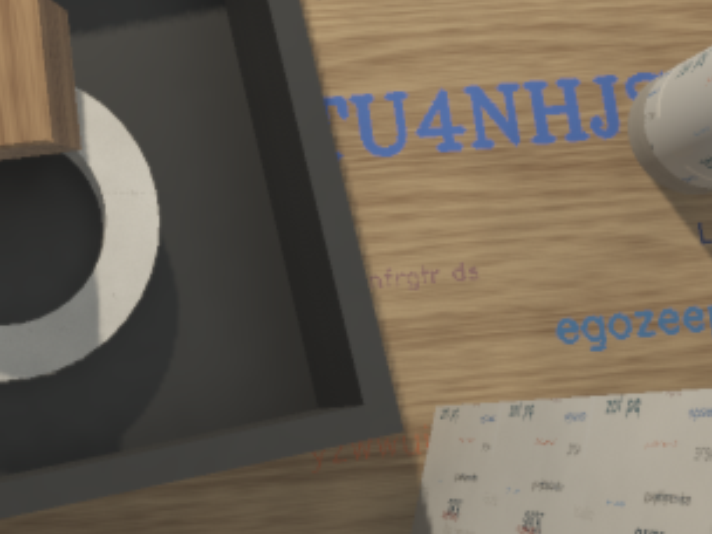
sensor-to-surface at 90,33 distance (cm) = 51.8
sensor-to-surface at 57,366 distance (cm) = 47.6
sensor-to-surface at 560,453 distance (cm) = 40.5
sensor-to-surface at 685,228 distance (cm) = 56.8
